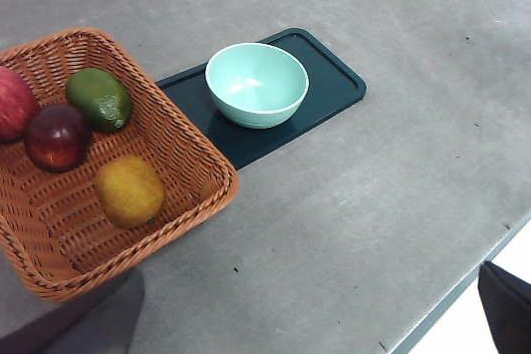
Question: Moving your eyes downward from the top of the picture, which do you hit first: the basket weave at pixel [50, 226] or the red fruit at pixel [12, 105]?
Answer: the red fruit

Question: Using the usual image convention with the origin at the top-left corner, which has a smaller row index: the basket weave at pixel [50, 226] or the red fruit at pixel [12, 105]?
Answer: the red fruit

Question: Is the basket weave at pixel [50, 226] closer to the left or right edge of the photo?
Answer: left

